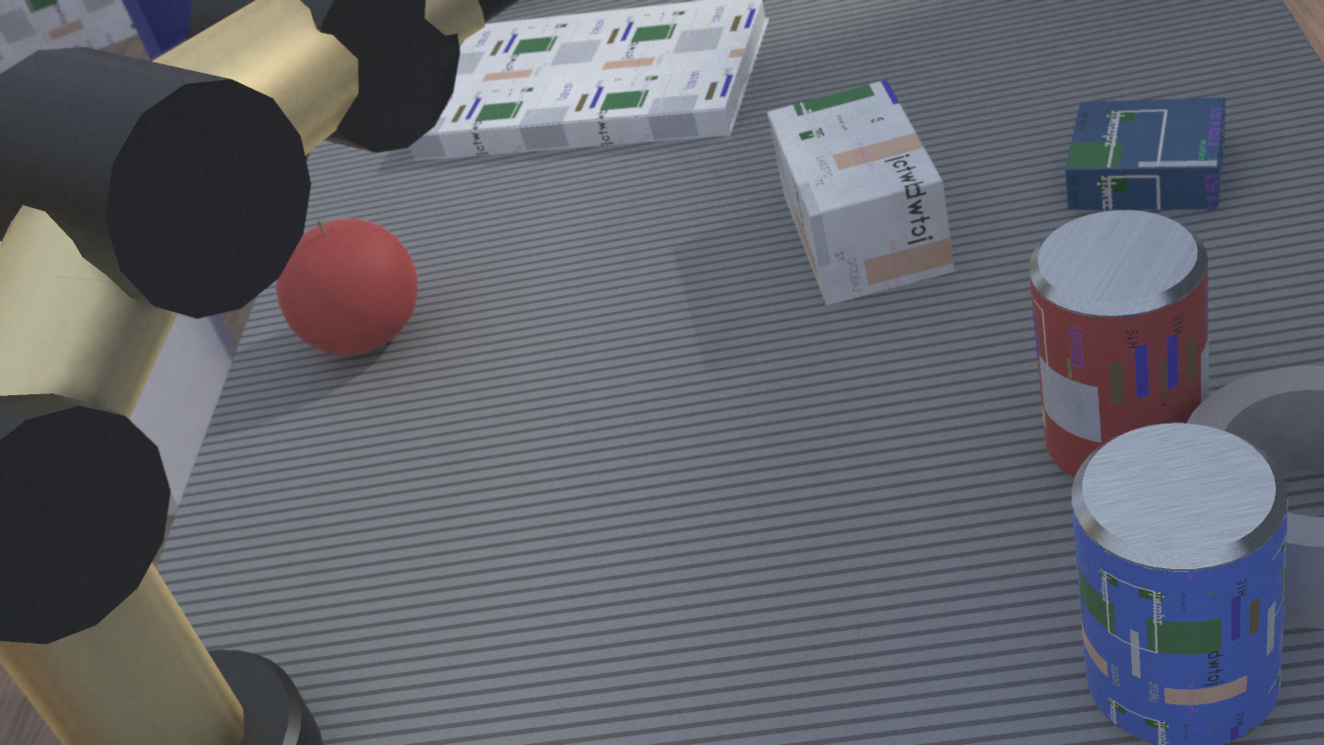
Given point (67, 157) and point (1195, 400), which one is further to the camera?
point (1195, 400)

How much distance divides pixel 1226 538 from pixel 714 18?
0.68 metres

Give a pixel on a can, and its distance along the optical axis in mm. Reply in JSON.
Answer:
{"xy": [1118, 329], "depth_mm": 644}

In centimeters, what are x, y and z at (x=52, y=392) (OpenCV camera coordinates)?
(-21.6, 0.7, 54.8)

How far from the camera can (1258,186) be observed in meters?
0.86

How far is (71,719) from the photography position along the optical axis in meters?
0.60

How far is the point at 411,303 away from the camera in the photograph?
0.91m

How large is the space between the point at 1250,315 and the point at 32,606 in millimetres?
580

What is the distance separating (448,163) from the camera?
3.562ft

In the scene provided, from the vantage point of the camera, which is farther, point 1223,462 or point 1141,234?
point 1141,234

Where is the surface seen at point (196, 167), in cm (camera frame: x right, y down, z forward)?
(-16.6, -7.3, 55.1)

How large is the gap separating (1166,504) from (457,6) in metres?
0.40

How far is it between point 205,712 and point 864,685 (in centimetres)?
27.5

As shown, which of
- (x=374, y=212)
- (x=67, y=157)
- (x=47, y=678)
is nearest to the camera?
(x=67, y=157)

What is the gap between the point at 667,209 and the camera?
976mm

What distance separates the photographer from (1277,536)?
21.14 inches

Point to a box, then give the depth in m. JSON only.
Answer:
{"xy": [1146, 155], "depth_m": 0.855}

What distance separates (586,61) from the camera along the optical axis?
111.1 centimetres

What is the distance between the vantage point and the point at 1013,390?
776mm
